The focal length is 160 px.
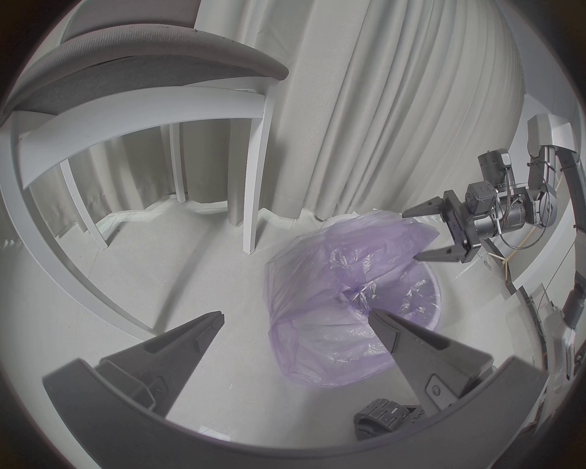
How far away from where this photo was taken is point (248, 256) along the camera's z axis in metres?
0.449

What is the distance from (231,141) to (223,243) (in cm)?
29.1

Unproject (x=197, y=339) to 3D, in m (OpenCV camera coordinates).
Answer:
(-0.048, 0.052, 0.062)

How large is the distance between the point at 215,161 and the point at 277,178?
0.691 feet

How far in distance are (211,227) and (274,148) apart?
1.070 ft

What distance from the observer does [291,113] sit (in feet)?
1.218

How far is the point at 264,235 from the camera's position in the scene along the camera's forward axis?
521 mm

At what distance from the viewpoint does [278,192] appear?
52.8 cm

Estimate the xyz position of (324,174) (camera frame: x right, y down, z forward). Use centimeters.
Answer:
(11.0, -20.8, 52.5)

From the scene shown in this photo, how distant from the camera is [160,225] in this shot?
447 millimetres

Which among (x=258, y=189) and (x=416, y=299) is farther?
(x=258, y=189)

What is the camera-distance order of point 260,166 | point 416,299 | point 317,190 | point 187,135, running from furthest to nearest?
point 317,190 > point 187,135 > point 260,166 > point 416,299

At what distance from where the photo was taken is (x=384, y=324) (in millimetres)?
68

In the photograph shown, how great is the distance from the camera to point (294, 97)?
13.51 inches

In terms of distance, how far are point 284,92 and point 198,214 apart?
48.5 cm

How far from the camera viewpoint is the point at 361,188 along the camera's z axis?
1.838 feet

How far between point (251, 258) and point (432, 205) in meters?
0.437

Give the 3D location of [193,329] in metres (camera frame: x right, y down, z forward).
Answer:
(-0.049, 0.047, 0.063)

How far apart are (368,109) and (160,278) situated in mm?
746

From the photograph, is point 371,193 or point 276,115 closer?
point 276,115

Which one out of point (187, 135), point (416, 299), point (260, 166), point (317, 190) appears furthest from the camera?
point (317, 190)

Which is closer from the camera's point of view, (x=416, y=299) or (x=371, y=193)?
(x=416, y=299)

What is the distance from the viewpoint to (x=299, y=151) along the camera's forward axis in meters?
0.435
